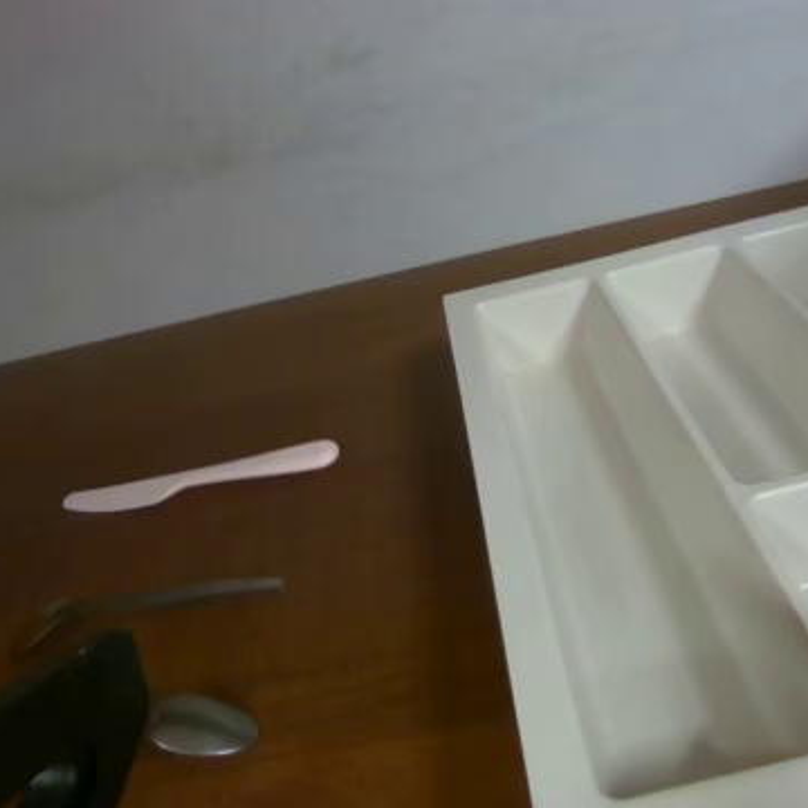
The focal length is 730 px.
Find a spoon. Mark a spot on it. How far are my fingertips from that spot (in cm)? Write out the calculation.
Where the fingertips would meet: pixel (486, 663), depth ≈ 9.5 cm
Spoon: pixel (200, 728), depth ≈ 28.0 cm
Forward = object depth - fingertip depth = 28.0 - 9.5 = 18.5 cm
Right of the fingertips ≈ -11.2 cm
Down from the fingertips ≈ 9.1 cm
Total distance = √(forward² + right² + down²) = √(18.5² + (-11.2)² + 9.1²) = 23.5 cm
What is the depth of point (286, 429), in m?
0.450
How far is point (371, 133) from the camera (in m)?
0.552
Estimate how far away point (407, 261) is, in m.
0.606
